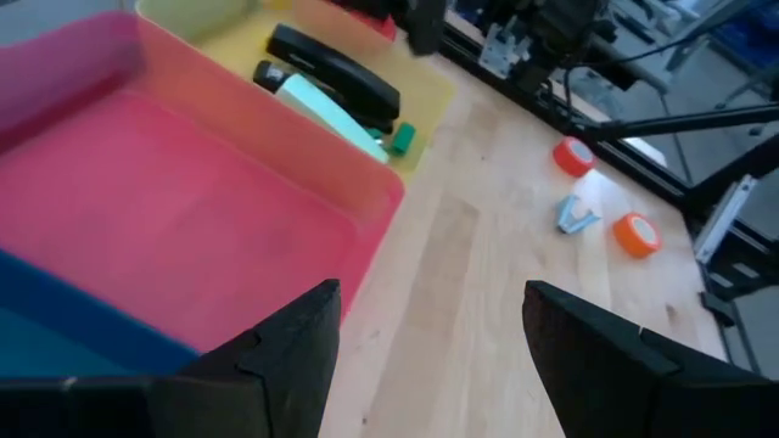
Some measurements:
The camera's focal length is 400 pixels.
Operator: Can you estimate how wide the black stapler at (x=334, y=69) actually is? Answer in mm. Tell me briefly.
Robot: I'd say 37 mm.
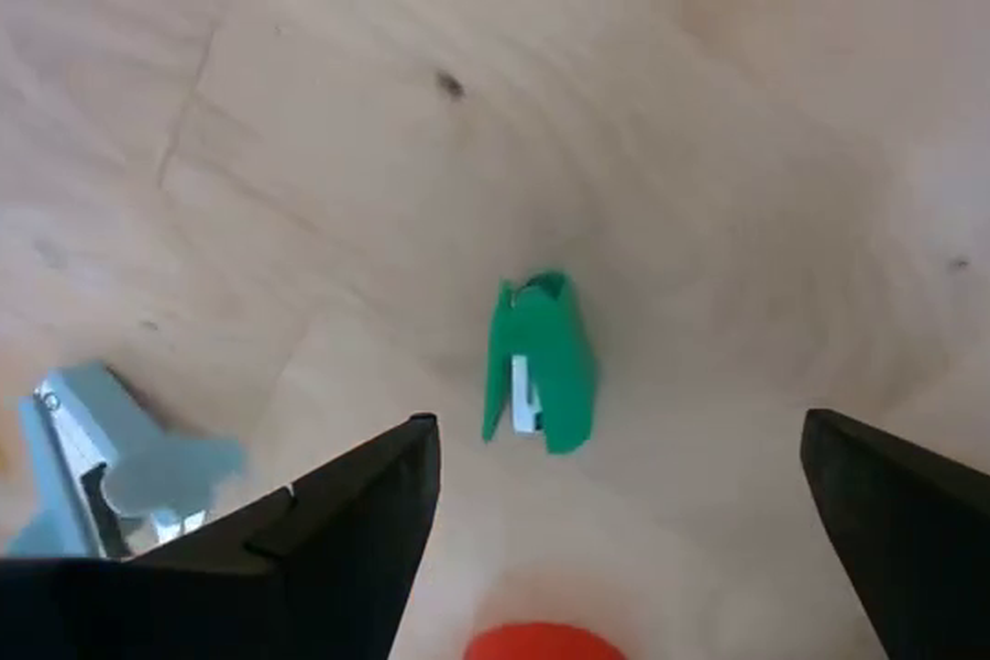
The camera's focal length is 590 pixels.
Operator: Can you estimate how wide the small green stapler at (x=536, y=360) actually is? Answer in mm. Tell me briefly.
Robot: I'd say 24 mm.
